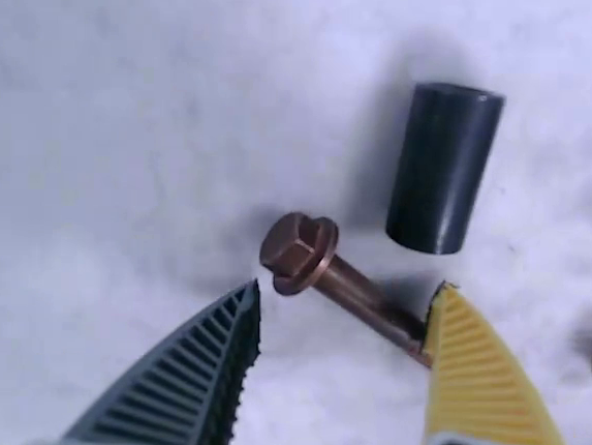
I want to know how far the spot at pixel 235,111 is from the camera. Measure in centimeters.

Approx. 10.9cm

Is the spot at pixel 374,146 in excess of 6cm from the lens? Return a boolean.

True

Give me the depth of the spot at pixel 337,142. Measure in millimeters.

Approx. 113mm

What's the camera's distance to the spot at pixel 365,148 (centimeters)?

Approx. 11.4cm

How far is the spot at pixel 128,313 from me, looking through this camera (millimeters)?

Approx. 127mm

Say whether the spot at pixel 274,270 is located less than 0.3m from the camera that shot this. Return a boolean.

True

